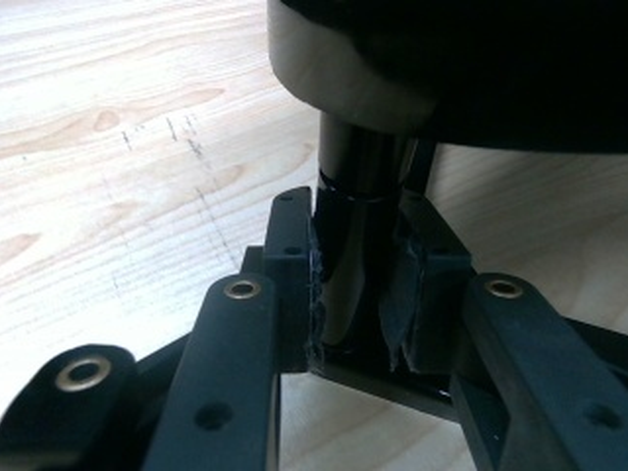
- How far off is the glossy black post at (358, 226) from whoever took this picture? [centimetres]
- ~8.9 cm.
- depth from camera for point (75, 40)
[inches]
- ~9.6 in.
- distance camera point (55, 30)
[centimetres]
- ~24.8 cm.
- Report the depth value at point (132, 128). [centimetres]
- ~19.8 cm.
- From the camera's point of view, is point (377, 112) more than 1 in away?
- Yes.
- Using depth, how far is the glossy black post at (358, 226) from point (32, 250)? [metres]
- ~0.130 m.
